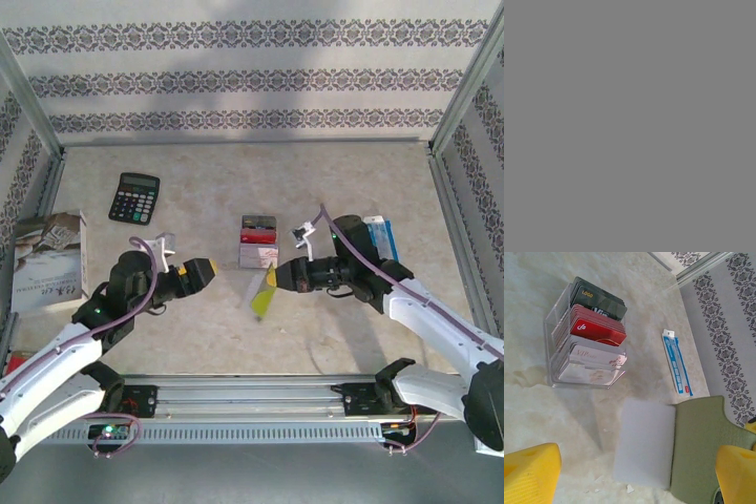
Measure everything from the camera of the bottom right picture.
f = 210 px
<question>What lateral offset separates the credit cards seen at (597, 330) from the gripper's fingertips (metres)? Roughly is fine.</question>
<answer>Left: 0.05 metres.</answer>
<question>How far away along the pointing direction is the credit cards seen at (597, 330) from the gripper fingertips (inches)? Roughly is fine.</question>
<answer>8 inches.</answer>
